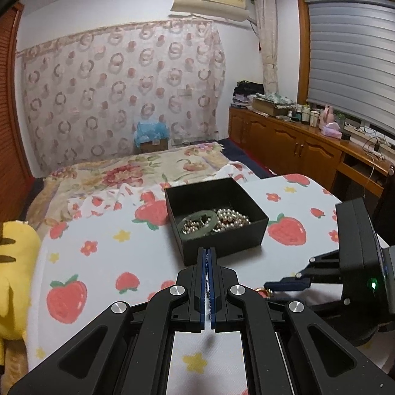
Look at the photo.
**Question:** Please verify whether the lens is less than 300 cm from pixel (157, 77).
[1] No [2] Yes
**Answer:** [2] Yes

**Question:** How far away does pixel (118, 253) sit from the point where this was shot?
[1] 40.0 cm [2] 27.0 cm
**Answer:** [2] 27.0 cm

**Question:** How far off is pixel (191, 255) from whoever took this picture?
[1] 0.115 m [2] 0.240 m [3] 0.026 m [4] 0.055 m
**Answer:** [2] 0.240 m

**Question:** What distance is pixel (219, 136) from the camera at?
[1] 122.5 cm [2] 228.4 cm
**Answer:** [2] 228.4 cm

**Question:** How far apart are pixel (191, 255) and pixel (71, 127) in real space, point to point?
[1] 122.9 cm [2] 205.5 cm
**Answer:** [2] 205.5 cm

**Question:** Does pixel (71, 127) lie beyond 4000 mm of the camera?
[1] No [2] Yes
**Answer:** [1] No

